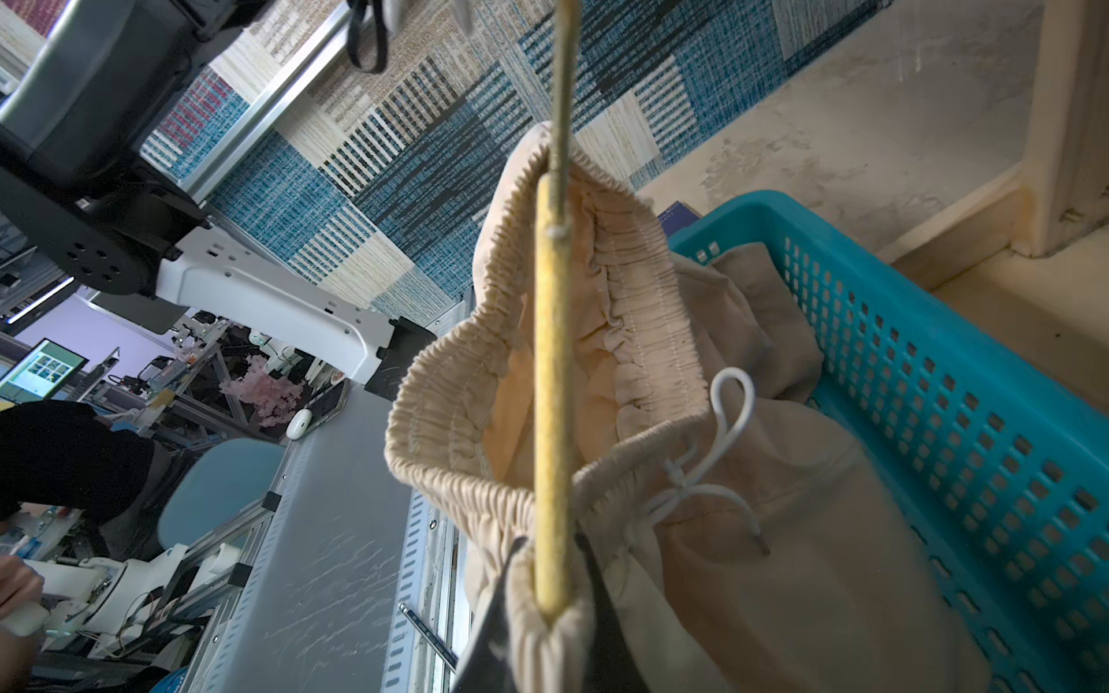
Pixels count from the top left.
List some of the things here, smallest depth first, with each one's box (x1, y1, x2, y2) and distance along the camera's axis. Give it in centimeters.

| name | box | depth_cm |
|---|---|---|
| white computer mouse | [286, 408, 312, 440] | 82.4 |
| blue chair | [158, 438, 285, 547] | 126.5 |

